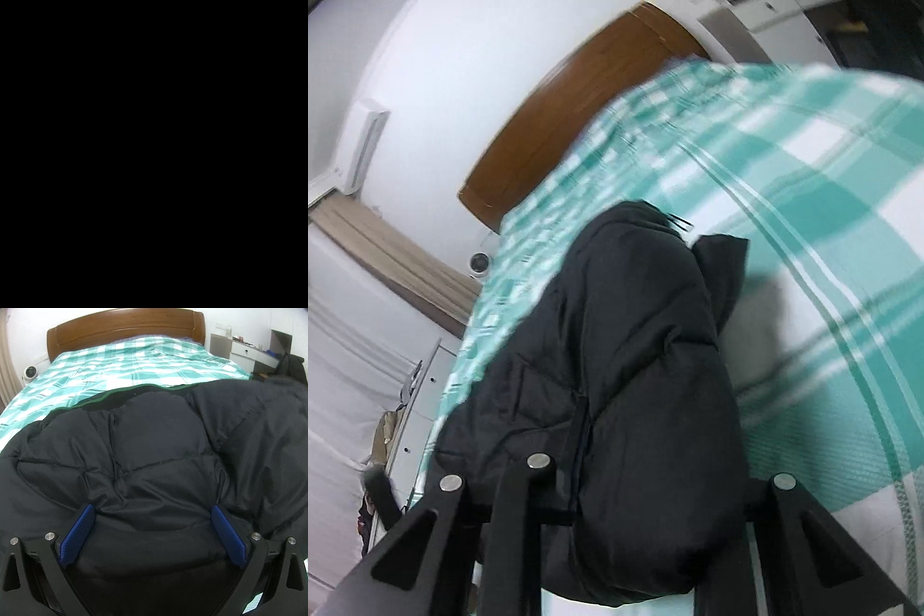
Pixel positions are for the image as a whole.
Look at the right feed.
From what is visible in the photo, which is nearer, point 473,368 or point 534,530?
point 534,530

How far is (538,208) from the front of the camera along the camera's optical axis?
139.6 cm

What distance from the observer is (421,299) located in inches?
76.38

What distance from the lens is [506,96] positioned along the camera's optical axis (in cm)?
136.5

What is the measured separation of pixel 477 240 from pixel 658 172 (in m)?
1.937

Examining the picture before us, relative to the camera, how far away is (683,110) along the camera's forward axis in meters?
0.784

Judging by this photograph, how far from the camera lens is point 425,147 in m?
1.539

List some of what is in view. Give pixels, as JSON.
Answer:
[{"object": "sheet", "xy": [858, 236]}]

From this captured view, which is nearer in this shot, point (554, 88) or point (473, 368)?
point (473, 368)

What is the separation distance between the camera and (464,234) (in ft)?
6.605

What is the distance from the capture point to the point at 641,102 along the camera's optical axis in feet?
3.496

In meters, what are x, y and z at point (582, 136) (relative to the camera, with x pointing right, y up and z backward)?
(-0.170, 0.888, -1.313)

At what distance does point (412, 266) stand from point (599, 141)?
1.822 metres

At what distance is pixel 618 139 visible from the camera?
1.122 m

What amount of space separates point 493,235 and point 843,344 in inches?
88.40

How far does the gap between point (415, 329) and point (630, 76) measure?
2322 millimetres

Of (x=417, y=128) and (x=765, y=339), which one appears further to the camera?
(x=417, y=128)

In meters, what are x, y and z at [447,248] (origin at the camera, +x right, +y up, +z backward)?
(-1.398, 0.512, -2.106)
